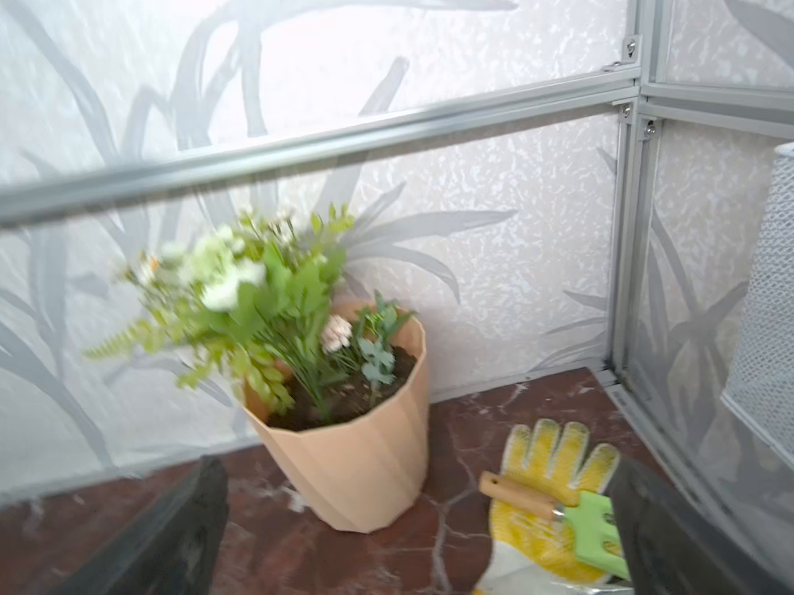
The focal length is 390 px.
Question: Please report the distance between the fingertips and the small green trowel located at <589, 524>.
a. 399 mm
b. 201 mm
Answer: a

Question: Compute the distance along the gripper's forward axis from the finger tips to the yellow glove located at <550, 473>.
a. 1291 mm
b. 405 mm
c. 723 mm
d. 227 mm
Answer: d

Question: In end-effector terms, how much left/right and up/down until the tool tip points at the yellow glove located at <550, 473>?
a. 151 mm left, 318 mm up
b. 151 mm left, 318 mm down
c. 151 mm right, 318 mm down
d. 151 mm right, 318 mm up
Answer: c

Question: How much does the wrist need to advance for the fingertips to be even with the flower pot located at <360, 467>?
a. 432 mm
b. 280 mm
c. 182 mm
Answer: c

Question: Based on this wrist cam shot, is the flower pot located at <360, 467> left of where the TCP is now?
a. Yes
b. No
Answer: a

